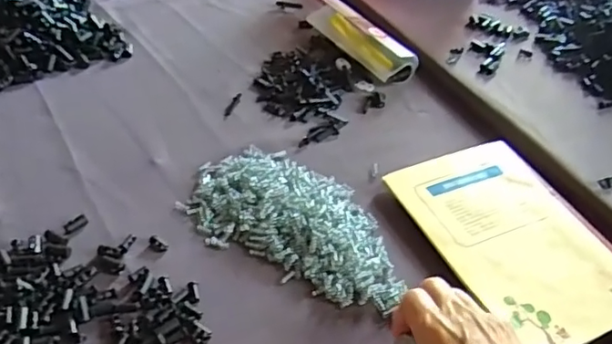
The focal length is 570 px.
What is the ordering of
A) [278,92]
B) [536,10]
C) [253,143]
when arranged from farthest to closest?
[536,10]
[278,92]
[253,143]

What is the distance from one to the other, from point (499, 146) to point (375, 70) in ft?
0.549

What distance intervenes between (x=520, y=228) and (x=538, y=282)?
57mm

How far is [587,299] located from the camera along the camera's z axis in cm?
43.7

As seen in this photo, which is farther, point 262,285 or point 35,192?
point 35,192

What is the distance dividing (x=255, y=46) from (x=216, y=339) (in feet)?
1.331

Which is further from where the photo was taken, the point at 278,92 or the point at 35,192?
the point at 278,92

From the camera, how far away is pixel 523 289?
1.437ft

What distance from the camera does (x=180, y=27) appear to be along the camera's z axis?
72.7 cm

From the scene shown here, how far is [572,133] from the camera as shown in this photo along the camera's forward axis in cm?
59.8

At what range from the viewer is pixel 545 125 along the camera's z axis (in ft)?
1.990

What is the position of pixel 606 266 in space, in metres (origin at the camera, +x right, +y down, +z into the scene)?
(0.248, 0.078, 0.463)

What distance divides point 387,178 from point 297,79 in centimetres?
17.9

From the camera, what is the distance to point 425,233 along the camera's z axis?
480mm

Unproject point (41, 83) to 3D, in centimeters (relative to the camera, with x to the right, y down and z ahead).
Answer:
(-27.9, -9.2, 62.0)

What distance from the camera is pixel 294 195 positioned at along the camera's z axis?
1.596 feet

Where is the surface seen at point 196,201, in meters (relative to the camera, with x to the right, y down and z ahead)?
(-0.095, 0.026, 0.501)

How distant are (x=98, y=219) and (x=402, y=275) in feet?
0.840

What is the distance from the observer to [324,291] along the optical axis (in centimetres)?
43.6

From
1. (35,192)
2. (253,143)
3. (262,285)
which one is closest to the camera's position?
(262,285)

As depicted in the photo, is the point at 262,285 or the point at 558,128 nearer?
the point at 262,285

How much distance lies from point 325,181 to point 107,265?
197mm

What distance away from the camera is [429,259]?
1.537 ft
